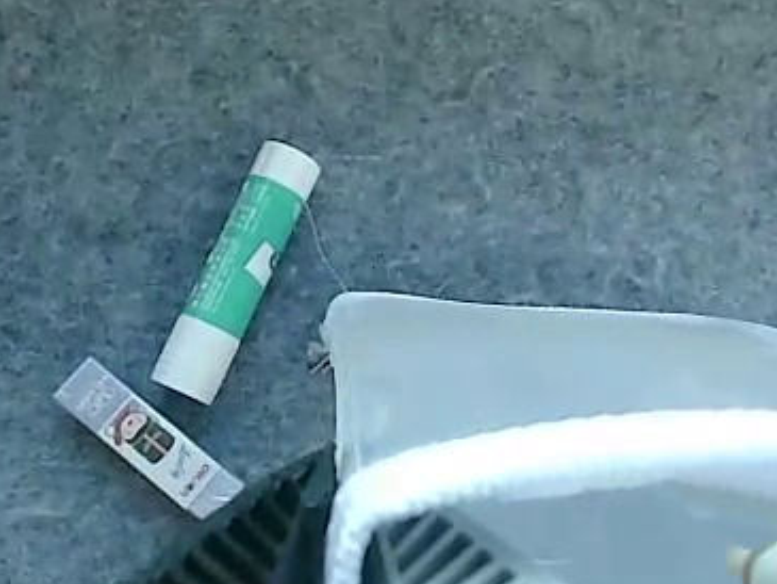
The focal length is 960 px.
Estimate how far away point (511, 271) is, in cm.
29.5
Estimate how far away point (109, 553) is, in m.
0.277
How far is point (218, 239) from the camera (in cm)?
28.0
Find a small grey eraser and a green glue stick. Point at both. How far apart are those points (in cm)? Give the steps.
Small grey eraser: pixel (145, 435), depth ≈ 27.3 cm
Green glue stick: pixel (237, 271), depth ≈ 27.5 cm
Gap across the image ≈ 5.3 cm
Depth gap = 27.5 − 27.3 = 0.2 cm
Distance = √(gap across the image² + depth gap²) = √(5.3² + 0.2²) = 5.3 cm
